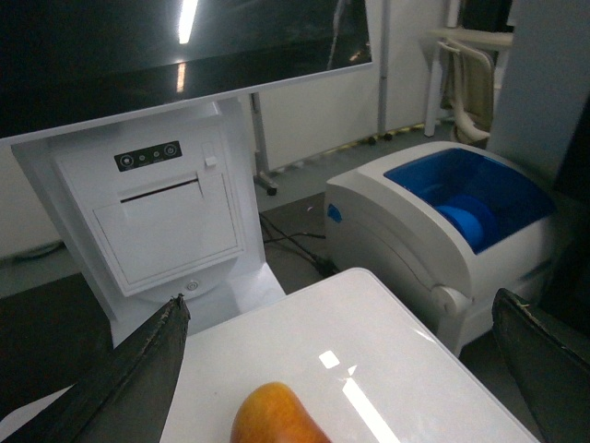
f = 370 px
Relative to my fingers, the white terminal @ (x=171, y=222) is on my left.
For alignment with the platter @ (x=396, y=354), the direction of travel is right.
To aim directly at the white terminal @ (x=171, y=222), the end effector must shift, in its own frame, down.
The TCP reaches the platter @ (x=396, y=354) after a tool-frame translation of 73 mm right, 190 mm down and 149 mm forward.
